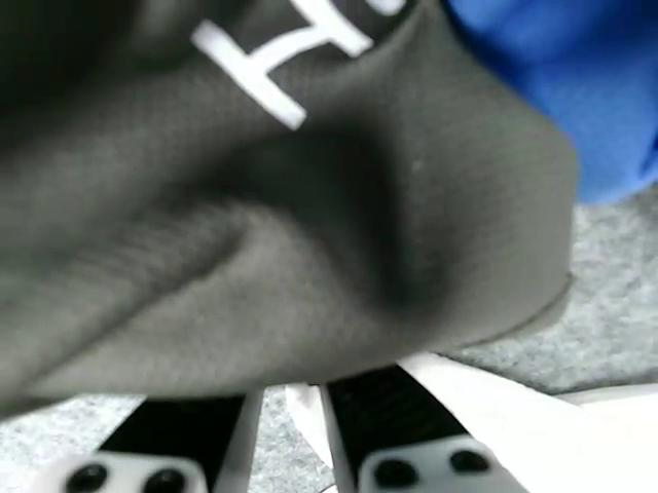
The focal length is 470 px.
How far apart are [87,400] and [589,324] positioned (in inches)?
5.16

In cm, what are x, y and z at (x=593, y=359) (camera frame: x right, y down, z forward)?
(7.0, 3.0, 11.9)

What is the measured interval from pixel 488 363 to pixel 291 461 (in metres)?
0.07

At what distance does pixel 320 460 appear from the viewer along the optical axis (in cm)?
14.6

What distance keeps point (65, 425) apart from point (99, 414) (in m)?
0.01

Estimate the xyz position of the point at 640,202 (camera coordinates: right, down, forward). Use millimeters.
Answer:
(63, -7, 91)

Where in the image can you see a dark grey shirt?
(256,226)

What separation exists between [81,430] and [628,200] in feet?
0.50

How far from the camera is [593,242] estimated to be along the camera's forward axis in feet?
0.32

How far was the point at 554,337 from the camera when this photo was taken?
11.4 centimetres

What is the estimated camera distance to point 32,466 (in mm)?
152

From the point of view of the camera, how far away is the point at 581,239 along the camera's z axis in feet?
0.32

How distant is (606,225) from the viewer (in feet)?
0.31

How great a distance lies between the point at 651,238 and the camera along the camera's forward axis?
0.10m

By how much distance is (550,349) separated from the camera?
117 mm
